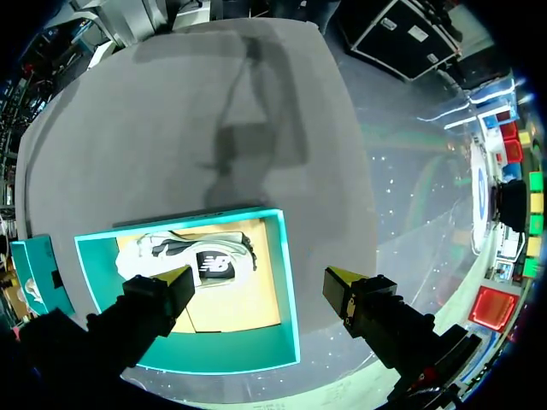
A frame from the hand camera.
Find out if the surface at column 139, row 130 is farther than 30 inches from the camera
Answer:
no
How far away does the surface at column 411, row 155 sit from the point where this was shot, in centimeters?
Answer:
Roughly 130.8 centimeters.
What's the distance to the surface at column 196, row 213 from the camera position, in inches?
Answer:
13.7 inches, roughly.
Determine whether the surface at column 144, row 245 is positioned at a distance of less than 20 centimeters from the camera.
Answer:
no
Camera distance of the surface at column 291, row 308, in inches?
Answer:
Roughly 9.4 inches.
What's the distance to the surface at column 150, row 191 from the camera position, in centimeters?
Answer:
Roughly 33.1 centimeters.
